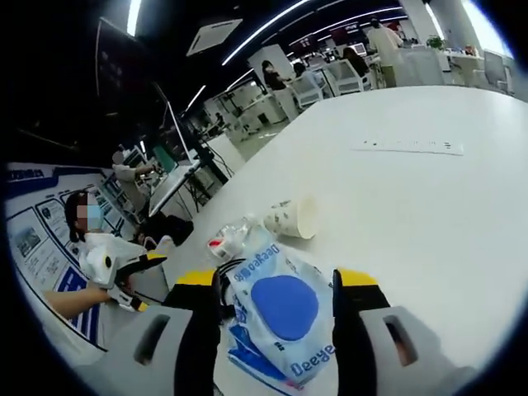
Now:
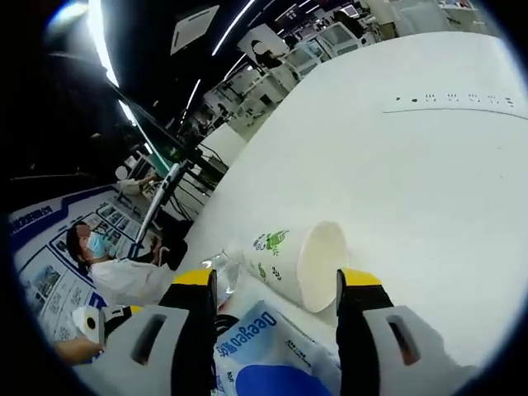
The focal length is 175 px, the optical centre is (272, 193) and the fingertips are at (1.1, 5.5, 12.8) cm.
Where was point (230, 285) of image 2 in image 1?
[246, 239]
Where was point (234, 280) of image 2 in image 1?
[248, 237]
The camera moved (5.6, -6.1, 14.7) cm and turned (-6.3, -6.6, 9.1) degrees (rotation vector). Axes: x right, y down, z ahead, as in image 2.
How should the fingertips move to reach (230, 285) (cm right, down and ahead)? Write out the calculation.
In image 1: (246, 239)
Lens distortion: too large to triangulate
Estimated depth: about 20.1 cm
Right of the camera: about -5.5 cm
Down from the camera: about 12.2 cm
Offset = (right, down, depth) - fingertips = (-5.5, 12.2, 20.1) - (1.1, 5.5, 12.8) = (-6.6, 6.7, 7.3) cm
Between the fingers? no
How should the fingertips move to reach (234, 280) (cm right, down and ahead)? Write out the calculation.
In image 1: (248, 237)
Lens distortion: too large to triangulate
Estimated depth: about 21.3 cm
Right of the camera: about -5.2 cm
Down from the camera: about 12.0 cm
Offset = (right, down, depth) - fingertips = (-5.2, 12.0, 21.3) - (1.1, 5.5, 12.8) = (-6.3, 6.5, 8.5) cm
Between the fingers? no
